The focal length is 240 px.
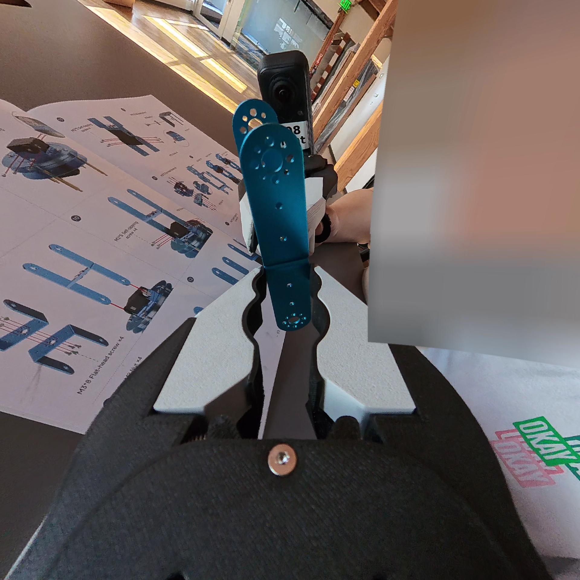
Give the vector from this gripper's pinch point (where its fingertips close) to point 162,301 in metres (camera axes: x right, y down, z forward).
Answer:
(-0.093, 0.023, 0.025)

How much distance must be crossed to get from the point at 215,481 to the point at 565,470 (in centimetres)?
27.4

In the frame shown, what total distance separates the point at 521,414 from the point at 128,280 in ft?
1.059

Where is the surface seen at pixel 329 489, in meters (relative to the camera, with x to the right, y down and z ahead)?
(0.007, 0.038, 0.046)

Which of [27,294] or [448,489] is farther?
[27,294]

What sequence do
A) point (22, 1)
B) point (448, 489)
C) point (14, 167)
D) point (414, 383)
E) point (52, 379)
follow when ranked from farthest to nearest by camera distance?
point (22, 1), point (14, 167), point (52, 379), point (414, 383), point (448, 489)

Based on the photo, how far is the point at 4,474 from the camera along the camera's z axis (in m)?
0.099

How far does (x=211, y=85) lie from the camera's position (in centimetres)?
435.6

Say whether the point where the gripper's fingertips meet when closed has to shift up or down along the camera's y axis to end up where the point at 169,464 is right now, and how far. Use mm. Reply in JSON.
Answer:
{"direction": "down", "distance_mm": 50}

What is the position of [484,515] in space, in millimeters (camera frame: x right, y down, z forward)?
(36, 42, 45)

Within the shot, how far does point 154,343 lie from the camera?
0.523ft

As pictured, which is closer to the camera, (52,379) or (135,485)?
(135,485)

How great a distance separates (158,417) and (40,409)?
0.103 metres

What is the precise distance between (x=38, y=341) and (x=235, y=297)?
113mm

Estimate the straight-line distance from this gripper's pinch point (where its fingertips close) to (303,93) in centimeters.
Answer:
17.9

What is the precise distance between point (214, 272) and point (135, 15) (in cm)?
700.4

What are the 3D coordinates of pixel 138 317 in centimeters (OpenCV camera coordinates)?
(-10.1, 1.8, 16.2)

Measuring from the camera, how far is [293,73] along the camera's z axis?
0.209 metres

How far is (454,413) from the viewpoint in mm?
62

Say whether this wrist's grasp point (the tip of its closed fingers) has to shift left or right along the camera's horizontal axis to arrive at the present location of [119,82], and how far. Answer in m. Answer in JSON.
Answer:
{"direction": "left", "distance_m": 0.235}

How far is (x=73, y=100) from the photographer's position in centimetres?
25.9

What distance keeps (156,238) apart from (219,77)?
642.7 cm

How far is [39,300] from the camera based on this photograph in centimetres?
13.8

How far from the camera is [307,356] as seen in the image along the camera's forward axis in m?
0.231

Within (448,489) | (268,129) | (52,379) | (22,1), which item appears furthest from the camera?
(22,1)

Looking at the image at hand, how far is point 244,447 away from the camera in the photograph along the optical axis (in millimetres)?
52

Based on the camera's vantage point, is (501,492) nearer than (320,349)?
Yes
